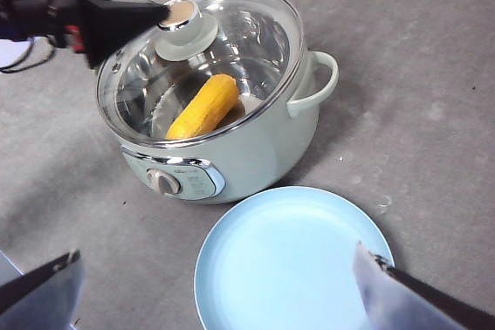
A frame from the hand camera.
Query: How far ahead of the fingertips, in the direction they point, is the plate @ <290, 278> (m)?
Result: 0.233m forward.
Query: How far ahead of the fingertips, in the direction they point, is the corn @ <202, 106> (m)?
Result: 0.349m forward.
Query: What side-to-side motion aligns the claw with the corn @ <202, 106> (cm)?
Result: Should be 2.2cm to the left.
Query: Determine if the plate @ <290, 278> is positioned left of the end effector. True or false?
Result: False.
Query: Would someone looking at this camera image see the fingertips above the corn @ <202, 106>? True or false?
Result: False.
